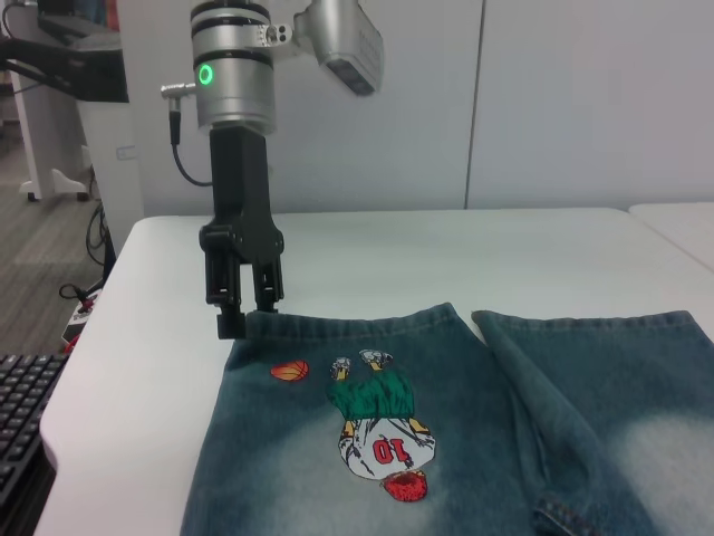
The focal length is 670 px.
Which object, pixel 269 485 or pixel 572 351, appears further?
pixel 572 351

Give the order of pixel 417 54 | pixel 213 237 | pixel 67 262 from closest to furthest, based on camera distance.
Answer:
1. pixel 213 237
2. pixel 417 54
3. pixel 67 262

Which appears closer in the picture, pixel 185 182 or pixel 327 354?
pixel 327 354

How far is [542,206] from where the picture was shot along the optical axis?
2.748ft

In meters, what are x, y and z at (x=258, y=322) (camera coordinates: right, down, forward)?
(-0.084, 0.042, 0.537)

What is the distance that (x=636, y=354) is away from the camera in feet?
1.693

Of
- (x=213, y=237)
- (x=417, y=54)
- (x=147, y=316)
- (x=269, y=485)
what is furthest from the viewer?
(x=417, y=54)

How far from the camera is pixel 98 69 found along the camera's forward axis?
122.9 centimetres

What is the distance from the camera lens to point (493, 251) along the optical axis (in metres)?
0.699

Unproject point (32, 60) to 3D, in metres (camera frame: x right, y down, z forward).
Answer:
(-0.595, -0.375, 1.227)

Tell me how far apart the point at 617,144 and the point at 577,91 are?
0.088 metres

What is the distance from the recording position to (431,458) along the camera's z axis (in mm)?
407

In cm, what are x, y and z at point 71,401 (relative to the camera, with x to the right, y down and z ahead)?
(-19.4, 8.7, 45.3)

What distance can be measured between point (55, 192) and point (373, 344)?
2.150 metres

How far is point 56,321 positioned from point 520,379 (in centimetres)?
148.6

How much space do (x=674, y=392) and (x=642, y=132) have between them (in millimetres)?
434

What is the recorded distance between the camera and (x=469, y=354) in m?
0.511

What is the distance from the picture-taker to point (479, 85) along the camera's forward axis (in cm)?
76.2

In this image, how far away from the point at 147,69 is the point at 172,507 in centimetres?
50.5

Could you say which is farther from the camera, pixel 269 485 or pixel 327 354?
pixel 327 354

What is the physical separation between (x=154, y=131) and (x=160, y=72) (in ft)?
0.215

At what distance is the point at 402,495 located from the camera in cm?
37.9

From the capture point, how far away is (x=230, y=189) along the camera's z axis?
47.3 centimetres
